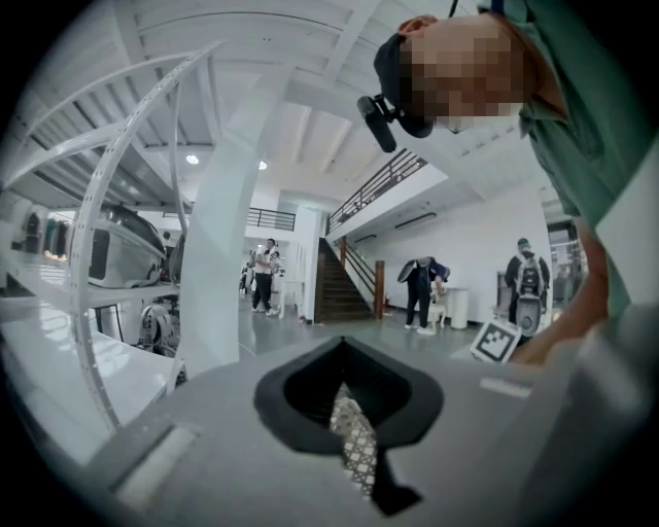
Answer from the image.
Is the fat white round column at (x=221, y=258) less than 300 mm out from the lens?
No
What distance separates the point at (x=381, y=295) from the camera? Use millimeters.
3123 mm
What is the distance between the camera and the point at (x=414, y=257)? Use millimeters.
3777 mm
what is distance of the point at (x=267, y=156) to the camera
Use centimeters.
557.5 cm
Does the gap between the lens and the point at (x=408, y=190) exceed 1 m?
Yes
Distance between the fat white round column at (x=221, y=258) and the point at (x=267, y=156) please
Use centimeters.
724.1 cm
